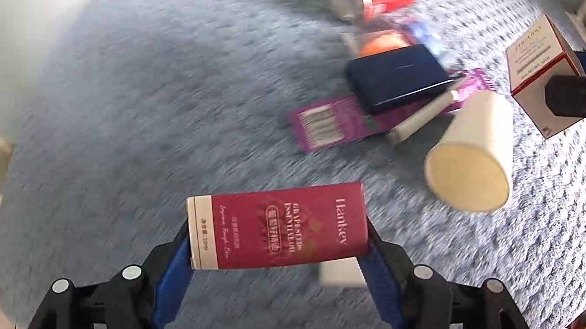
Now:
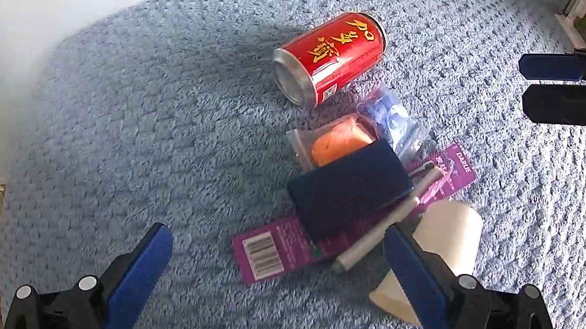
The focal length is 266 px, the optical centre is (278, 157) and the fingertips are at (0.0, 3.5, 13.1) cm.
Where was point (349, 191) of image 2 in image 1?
[400, 73]
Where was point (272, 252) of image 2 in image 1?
[330, 122]
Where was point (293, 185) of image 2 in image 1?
[352, 63]
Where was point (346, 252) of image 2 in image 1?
[400, 124]
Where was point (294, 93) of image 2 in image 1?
[346, 11]
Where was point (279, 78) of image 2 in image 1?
[333, 0]
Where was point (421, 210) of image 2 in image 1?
[456, 107]
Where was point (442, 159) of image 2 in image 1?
[470, 75]
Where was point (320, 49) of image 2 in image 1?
out of view
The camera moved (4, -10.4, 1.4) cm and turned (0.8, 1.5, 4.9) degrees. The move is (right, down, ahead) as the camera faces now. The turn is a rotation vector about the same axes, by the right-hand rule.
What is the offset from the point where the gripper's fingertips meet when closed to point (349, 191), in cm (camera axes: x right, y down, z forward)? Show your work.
Same point in image 1: (400, 73)
Lens distortion: too large to triangulate
Depth by eye ≈ 19.2 cm
Right of the camera ≈ 5.3 cm
Down from the camera ≈ 2.6 cm
Offset = (right, down, depth) − fingertips = (5.3, 2.6, 19.2) − (0.0, 3.5, 13.1) = (5.3, -0.9, 6.1) cm
Between the fingers? no
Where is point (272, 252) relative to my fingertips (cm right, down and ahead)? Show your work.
Same point in image 1: (330, 122)
Lens distortion: small
Without the rotation = (330, 122) rotated by (-0.8, -1.5, -4.9) degrees = (320, 122)
Parallax in y = 122 − 252 = -130 px
Pixels from centre = 122 − 157 = -35 px
Depth = (focal length × move down − pixels from centre × move ahead) ÷ parallax = (266 × (-10.4) − (-35) × 1.4) ÷ (-130) = (-2766.4 − (-49)) ÷ (-130) = -2717.4 ÷ (-130) = 20.9 cm
Right of the camera ≈ -0.6 cm
Down from the camera ≈ 7.9 cm
Offset = (right, down, depth) − fingertips = (-0.6, 7.9, 20.9) − (0.0, 3.5, 13.1) = (-0.6, 4.4, 7.8) cm
Between the fingers? no
